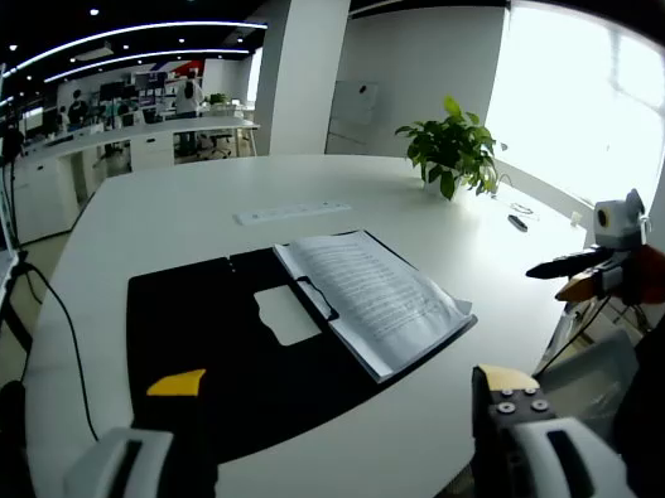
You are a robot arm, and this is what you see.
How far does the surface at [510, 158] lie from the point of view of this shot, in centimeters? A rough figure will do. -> Looks like 197 centimeters.
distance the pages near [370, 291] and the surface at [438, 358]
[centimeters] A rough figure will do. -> Straight line: 14 centimeters.
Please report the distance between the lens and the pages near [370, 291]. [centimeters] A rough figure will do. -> Approximately 40 centimeters.
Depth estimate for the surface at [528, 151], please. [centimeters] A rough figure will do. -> Looks like 182 centimeters.
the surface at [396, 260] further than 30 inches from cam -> no
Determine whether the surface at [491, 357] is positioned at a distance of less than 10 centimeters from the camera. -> no
